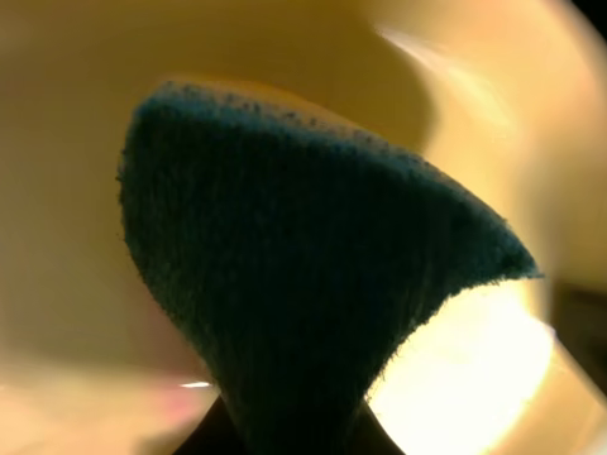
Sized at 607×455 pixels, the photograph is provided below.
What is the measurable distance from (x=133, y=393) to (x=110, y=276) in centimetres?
3.5

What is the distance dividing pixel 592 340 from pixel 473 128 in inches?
2.12

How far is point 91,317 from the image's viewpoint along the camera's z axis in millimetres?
100

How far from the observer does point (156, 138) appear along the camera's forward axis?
81 millimetres

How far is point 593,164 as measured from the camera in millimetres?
109

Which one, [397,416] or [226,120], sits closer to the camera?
[226,120]

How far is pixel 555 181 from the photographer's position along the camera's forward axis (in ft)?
0.360

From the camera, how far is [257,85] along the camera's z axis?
84 millimetres

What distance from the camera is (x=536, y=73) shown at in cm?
9.7

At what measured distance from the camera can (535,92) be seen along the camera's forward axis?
9.9 cm

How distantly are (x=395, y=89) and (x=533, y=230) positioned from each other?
56 mm

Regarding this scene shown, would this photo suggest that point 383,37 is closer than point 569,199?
Yes

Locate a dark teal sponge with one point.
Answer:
(301, 278)

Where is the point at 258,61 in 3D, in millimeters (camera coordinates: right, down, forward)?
(-9, -33, 82)

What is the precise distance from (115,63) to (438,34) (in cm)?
6.7

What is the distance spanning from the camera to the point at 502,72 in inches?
3.77

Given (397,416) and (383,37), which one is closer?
(383,37)

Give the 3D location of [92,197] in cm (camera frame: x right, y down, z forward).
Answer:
(-4.7, -0.7, 8.9)
